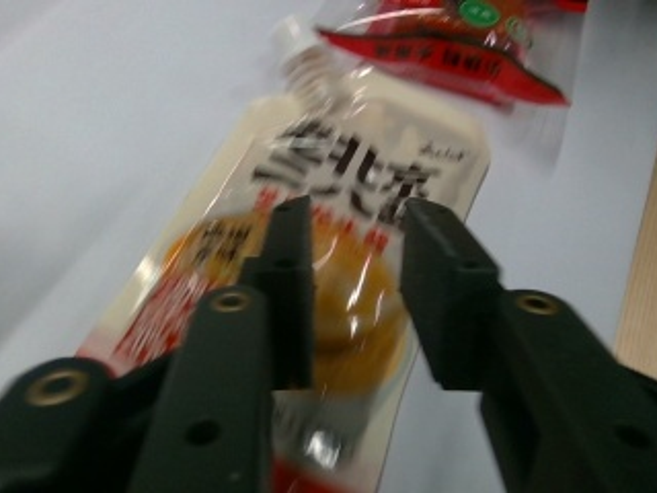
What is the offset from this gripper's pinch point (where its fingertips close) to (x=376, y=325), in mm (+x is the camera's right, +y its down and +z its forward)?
(4, 21, 17)

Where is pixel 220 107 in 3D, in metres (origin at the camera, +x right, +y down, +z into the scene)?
(-0.046, -0.059, 0.190)

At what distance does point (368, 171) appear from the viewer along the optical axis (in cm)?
15.6

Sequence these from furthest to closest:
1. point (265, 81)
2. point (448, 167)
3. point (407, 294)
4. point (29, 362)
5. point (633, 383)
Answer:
point (265, 81), point (448, 167), point (29, 362), point (407, 294), point (633, 383)

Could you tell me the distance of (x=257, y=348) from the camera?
0.216 feet

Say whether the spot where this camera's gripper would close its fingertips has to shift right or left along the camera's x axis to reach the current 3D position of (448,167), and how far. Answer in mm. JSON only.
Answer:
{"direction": "right", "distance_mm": 34}

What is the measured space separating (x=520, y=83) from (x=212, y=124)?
0.131 meters

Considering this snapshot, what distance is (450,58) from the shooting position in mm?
186

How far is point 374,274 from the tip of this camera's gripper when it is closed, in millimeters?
24

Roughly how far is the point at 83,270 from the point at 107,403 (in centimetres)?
10.6

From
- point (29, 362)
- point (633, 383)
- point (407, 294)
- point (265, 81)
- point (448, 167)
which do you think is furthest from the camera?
point (265, 81)

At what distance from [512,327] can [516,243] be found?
0.341ft

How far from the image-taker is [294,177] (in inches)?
6.00

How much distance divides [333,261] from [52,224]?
10.4 cm

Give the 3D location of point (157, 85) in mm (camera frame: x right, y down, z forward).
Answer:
(-75, -70, 194)

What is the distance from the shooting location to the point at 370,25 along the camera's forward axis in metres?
0.190

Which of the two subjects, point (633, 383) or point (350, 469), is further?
point (350, 469)

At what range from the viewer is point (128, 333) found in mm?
132

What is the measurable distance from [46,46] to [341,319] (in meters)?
0.190

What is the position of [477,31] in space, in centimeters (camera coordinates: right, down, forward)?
(6.1, -8.9, 18.3)

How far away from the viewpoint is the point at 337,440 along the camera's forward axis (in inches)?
4.50

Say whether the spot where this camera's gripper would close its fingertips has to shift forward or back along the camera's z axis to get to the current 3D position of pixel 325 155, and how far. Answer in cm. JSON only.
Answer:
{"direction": "forward", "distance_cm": 4.6}

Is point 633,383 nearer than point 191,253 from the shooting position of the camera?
Yes

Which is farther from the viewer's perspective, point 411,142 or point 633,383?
point 411,142

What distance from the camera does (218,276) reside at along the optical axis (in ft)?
0.438

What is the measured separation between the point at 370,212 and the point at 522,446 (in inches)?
3.49

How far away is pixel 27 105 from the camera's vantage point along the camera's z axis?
18.5 centimetres
